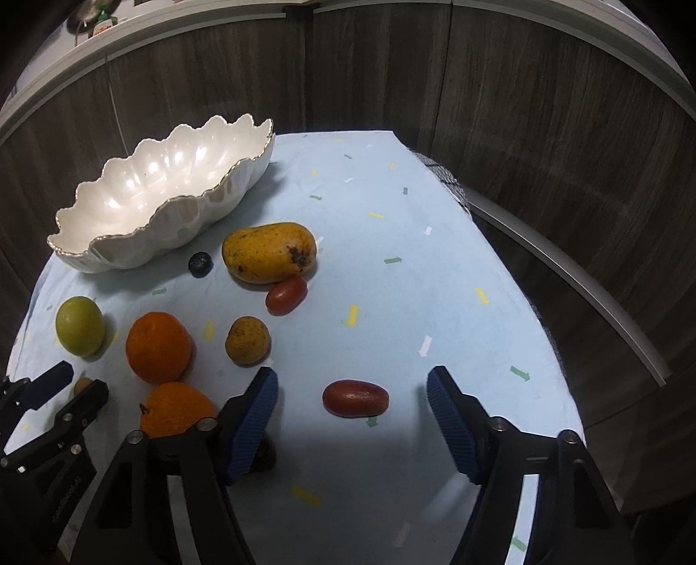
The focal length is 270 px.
Q1. Tell me if the spot at pixel x=303, y=188 is farther away than the tabletop seen at x=456, y=269. Reply YES or NO.
A1. YES

Q2. Tell me if the red oblong fruit seen at x=355, y=399 is farther away than the spot at pixel x=273, y=215. Reply YES or NO.
A2. NO

Q3. Tell me if the spot at pixel x=394, y=427 is farther away than the spot at pixel x=563, y=202. Reply YES or NO.
A3. NO

Q4. Tell me if the spot at pixel x=403, y=204 is farther away than the spot at pixel x=452, y=462. Reply YES or NO.
A4. YES

Q5. What's the distance between the tabletop seen at x=456, y=269 and the red oblong fruit seen at x=355, y=399? No need to be exact.
A5. 5 inches

Q6. The spot at pixel x=143, y=373 — depth? No need to be exact.
A6. 5 inches

Q7. Can you measure the spot at pixel x=394, y=427 to the spot at pixel x=143, y=373? No need to be exact.
A7. 6 inches

